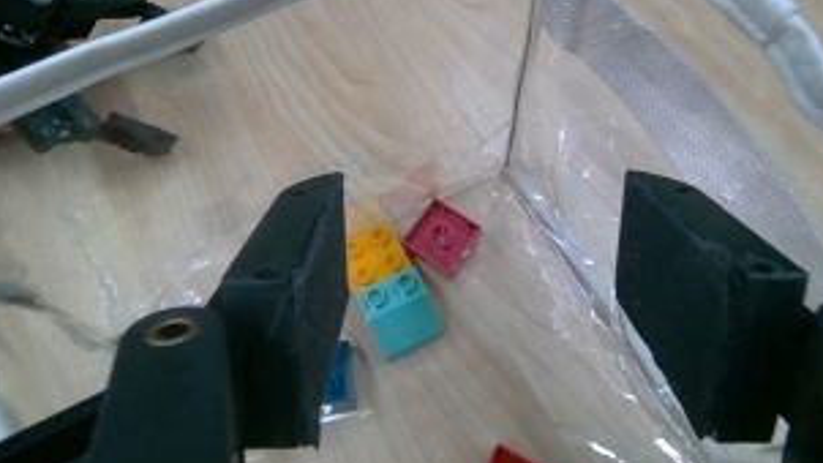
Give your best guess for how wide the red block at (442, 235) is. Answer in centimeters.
3.3 centimeters.
